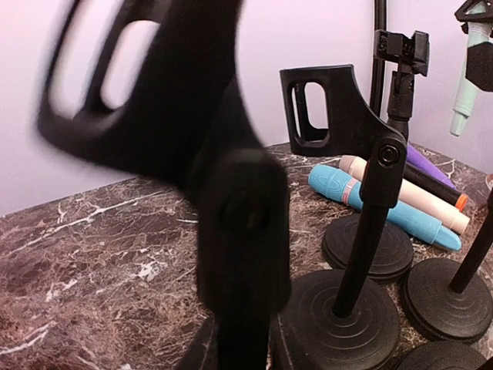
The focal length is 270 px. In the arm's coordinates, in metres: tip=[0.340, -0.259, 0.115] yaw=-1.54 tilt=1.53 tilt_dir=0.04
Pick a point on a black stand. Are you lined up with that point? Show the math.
Black stand: pixel (447, 302)
Going straight down, the gripper lands at: (246, 326)
Offset right in the picture ≈ 0.182 m
Offset up in the picture ≈ 0.049 m
Picture right, in the arm's axes = (cos(yaw), sin(yaw)) = (cos(-1.54), sin(-1.54)) = (0.031, -1.000)
Picture up, in the arm's axes = (-sin(yaw), cos(yaw)) = (1.000, 0.031)
Move = offset right × picture right + offset up × picture up = 0.182 × (0.031, -1.000) + 0.049 × (1.000, 0.031) = (0.055, -0.180) m
Target = tip + move = (0.340, -0.259) + (0.055, -0.180) = (0.395, -0.439) m
Distance to move = √(0.055² + (-0.180)²) = 0.188 m
Lined up (within 0.02 m)? 0.188 ≥ 0.02, so no
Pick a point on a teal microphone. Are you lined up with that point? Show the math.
Teal microphone: pixel (329, 181)
Going straight down, the gripper lands at: (246, 326)
Offset right in the picture ≈ 0.118 m
Offset up in the picture ≈ 0.265 m
Picture right, in the arm's axes = (cos(yaw), sin(yaw)) = (cos(-1.54), sin(-1.54)) = (0.031, -1.000)
Picture up, in the arm's axes = (-sin(yaw), cos(yaw)) = (1.000, 0.031)
Move = offset right × picture right + offset up × picture up = 0.118 × (0.031, -1.000) + 0.265 × (1.000, 0.031) = (0.269, -0.110) m
Target = tip + move = (0.340, -0.259) + (0.269, -0.110) = (0.609, -0.369) m
Distance to move = √(0.269² + (-0.110)²) = 0.291 m
Lined up (within 0.02 m)? 0.291 ≥ 0.02, so no
